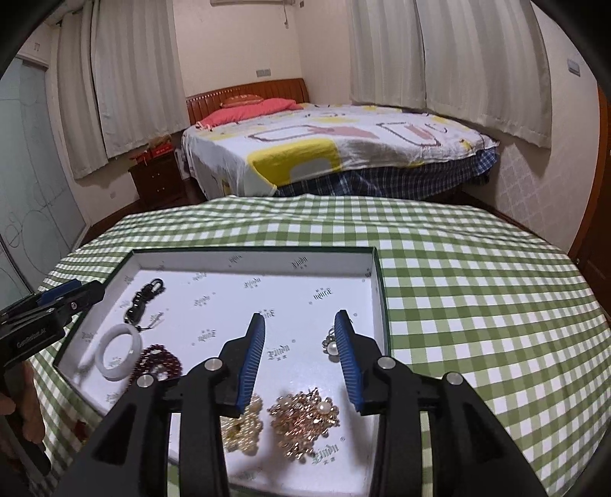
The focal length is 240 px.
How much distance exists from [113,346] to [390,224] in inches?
15.53

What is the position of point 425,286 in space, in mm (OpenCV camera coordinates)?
(132, 26, 216)

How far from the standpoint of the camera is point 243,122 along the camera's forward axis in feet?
4.863

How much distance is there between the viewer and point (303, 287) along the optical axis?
23.6 centimetres

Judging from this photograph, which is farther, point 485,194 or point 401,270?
point 485,194

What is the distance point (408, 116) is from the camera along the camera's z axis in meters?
1.040

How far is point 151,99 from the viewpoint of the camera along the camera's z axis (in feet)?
4.930

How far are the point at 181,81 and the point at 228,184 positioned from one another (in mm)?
1996

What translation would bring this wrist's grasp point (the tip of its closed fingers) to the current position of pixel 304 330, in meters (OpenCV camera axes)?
(0.004, 0.023, 0.067)

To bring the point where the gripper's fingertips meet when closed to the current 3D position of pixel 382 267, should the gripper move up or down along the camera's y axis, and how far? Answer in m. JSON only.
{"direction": "up", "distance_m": 0.031}

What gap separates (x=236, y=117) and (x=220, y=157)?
1406 mm

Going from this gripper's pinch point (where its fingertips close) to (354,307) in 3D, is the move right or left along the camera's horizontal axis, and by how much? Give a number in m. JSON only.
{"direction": "right", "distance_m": 0.050}

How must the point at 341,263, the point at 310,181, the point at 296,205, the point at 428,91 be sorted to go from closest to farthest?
the point at 341,263 < the point at 296,205 < the point at 310,181 < the point at 428,91

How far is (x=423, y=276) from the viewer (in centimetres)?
22.7

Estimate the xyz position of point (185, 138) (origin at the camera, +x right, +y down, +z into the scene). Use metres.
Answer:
(-1.004, -1.102, 1.703)

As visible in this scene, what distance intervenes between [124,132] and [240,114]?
1.170 metres

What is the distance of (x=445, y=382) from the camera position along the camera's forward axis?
0.200 feet

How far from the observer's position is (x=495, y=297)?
186 mm

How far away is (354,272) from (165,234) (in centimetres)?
32.9

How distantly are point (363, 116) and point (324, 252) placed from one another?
3.675ft

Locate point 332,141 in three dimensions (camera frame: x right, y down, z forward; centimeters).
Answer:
(8.1, -28.6, 50.2)

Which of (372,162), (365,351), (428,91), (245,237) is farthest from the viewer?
(428,91)

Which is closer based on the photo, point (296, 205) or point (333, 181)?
point (296, 205)

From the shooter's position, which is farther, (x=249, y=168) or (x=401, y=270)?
(x=249, y=168)

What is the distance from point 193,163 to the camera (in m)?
1.438

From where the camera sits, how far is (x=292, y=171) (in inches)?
19.18

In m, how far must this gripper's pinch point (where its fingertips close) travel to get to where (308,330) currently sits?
0.070
